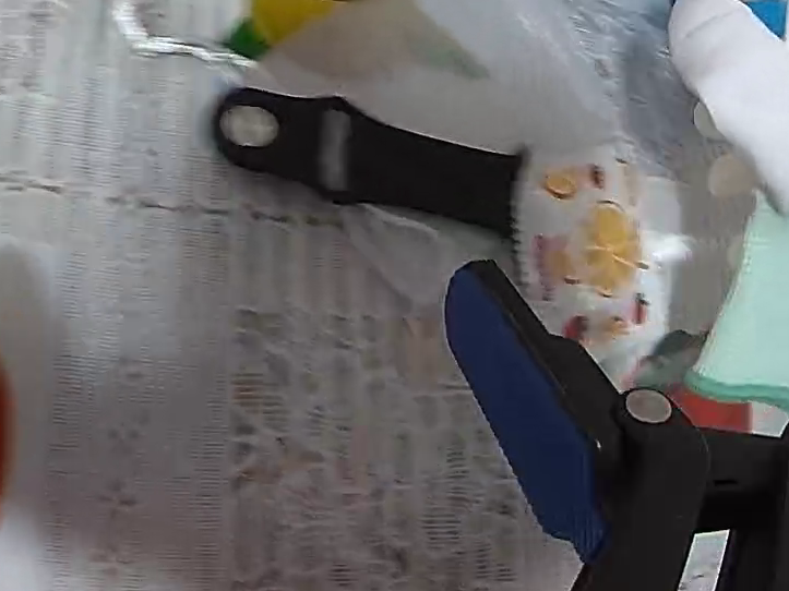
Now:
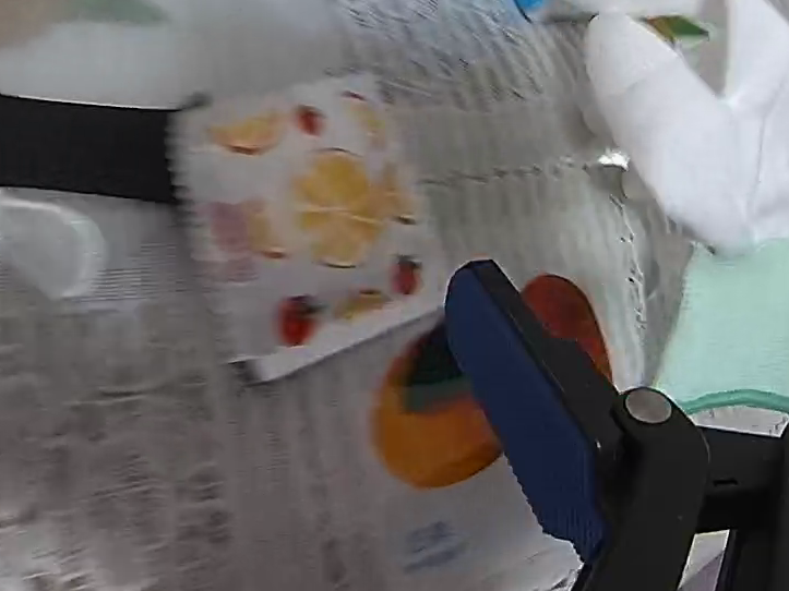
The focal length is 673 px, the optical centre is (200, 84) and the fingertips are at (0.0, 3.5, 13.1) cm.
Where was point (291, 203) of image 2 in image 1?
[583, 242]
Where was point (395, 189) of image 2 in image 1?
[638, 239]
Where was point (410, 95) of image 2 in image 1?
[646, 165]
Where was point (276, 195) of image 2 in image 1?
[574, 234]
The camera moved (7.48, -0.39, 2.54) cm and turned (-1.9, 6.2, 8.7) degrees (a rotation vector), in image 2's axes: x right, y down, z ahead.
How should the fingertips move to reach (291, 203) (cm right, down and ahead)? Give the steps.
Match in image 1: (583, 242)
Lens distortion: too large to triangulate
Depth by eye ≈ 15.4 cm
Right of the camera = (x − centre x) × depth / focal length = (291 − 200) × 15.4 / 673 = 2.1 cm
Down from the camera = (y − centre y) × depth / focal length = (203 − 84) × 15.4 / 673 = 2.7 cm
Offset = (right, down, depth) − fingertips = (2.1, 2.7, 15.4) − (0.0, 3.5, 13.1) = (2.1, -0.8, 2.3) cm
Is that point where the fingertips would close? no
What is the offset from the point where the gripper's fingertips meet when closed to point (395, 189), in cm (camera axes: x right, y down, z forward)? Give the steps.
Match in image 1: (638, 239)
Lens distortion: too large to triangulate
Depth by eye ≈ 16.7 cm
Right of the camera ≈ 5.0 cm
Down from the camera ≈ 2.7 cm
Offset = (right, down, depth) − fingertips = (5.0, 2.7, 16.7) − (0.0, 3.5, 13.1) = (5.0, -0.8, 3.6) cm
Is that point where the fingertips would close? no
